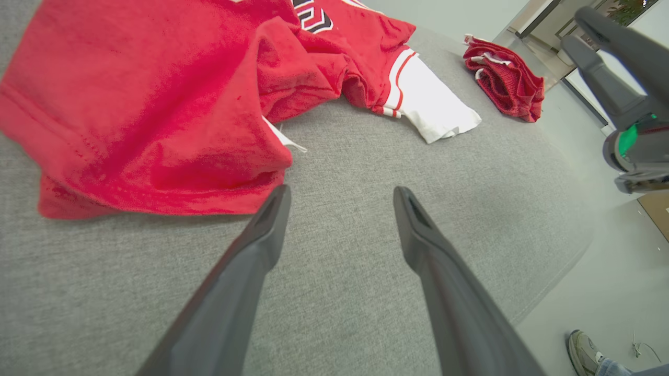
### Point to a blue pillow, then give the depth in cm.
I can't find the blue pillow in this picture.

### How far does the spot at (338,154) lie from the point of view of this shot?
I'd say 18.7 cm.

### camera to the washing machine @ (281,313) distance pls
I can't see the washing machine here.

